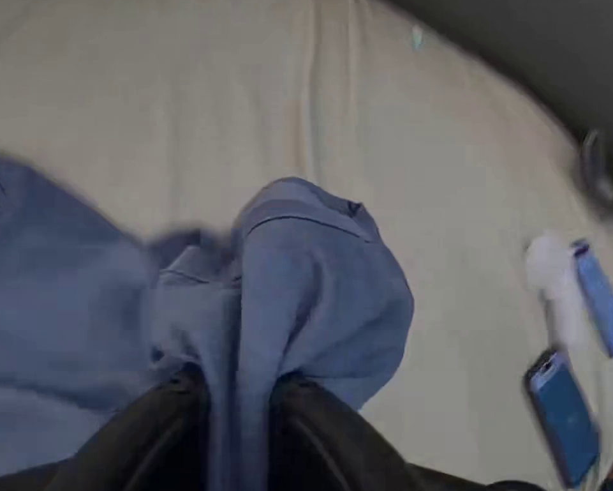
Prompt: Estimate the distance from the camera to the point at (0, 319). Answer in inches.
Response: 7.5 inches

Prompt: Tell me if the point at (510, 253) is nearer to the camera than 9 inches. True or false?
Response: False

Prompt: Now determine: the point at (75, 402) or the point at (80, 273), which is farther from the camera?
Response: The point at (80, 273)

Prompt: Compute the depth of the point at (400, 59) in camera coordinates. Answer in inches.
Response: 20.8 inches

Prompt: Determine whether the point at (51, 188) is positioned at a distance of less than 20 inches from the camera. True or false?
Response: True

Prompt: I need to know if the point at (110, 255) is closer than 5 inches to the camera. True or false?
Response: False

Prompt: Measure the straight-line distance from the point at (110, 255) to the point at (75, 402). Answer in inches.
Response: 4.3 inches

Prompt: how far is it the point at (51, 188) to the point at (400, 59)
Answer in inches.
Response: 20.9 inches

